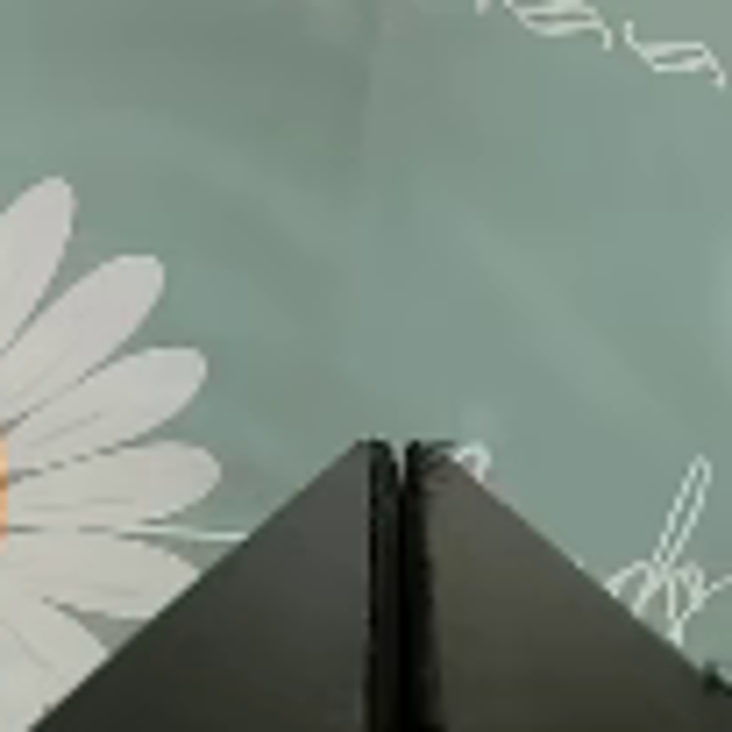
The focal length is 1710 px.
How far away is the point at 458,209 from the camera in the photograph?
0.341 metres

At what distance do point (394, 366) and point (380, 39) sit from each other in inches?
2.51

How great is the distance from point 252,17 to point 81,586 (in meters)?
0.106

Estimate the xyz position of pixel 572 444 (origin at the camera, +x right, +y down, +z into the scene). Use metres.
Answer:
(0.043, 0.016, 0.362)

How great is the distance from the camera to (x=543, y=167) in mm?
354

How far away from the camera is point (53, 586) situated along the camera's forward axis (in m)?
0.295

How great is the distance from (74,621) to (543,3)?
0.515ft

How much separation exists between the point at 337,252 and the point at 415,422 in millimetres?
38

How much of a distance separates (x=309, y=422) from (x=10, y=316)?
6.3 cm

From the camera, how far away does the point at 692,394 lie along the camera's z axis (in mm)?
381

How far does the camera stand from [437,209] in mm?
338

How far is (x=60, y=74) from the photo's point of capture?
0.956 feet

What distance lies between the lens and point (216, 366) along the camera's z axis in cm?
31.2

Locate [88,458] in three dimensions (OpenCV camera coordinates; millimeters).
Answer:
(-48, 16, 298)

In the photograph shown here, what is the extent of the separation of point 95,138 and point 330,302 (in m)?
0.057

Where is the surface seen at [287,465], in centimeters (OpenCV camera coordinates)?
(-1.4, 1.8, 32.1)

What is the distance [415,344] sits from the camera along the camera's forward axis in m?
0.337

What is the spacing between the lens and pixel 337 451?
32.6 cm
